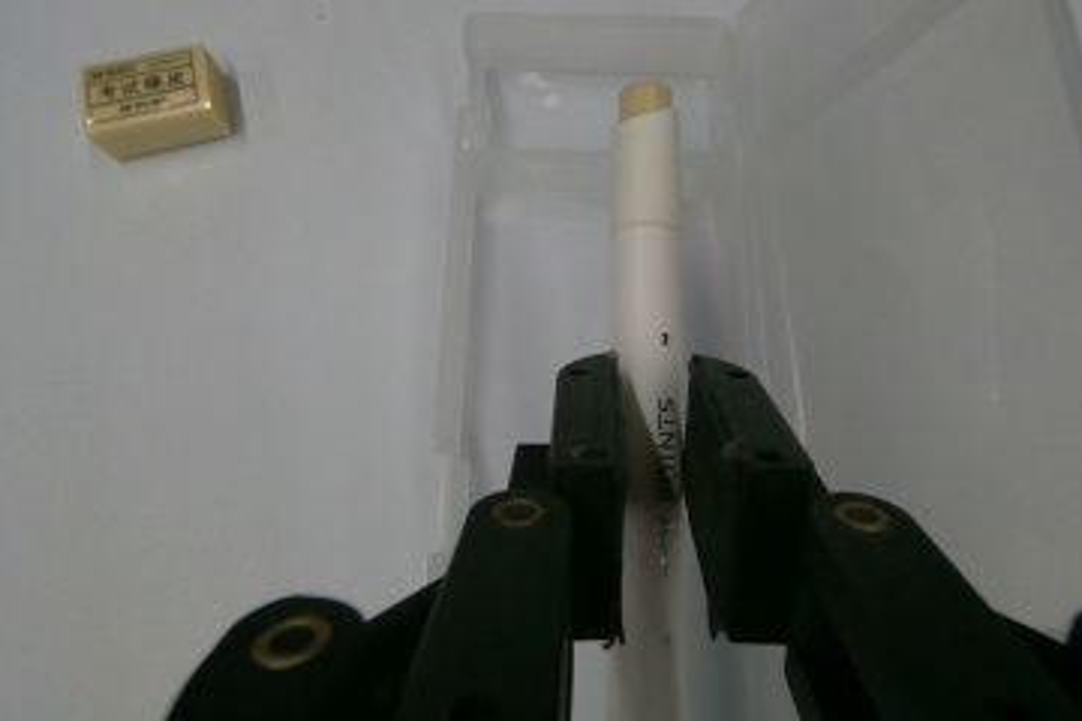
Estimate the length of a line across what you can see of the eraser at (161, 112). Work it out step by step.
True span ≈ 2.5 cm
Opposite edges: (150, 56), (169, 150)
Span in pixels = √((169 - 150)² + (150 - 56)²) = 96 px
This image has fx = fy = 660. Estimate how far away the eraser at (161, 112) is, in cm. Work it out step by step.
Distance = focal length × true span / span in pixels = 660 × 2.5 / 96 = 17.2 cm
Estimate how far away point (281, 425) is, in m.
0.160
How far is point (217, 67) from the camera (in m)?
0.189
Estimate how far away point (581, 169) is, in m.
0.183
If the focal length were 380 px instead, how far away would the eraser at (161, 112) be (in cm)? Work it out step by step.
Distance = focal length × true span / span in pixels = 380 × 2.5 / 96 = 9.9 cm
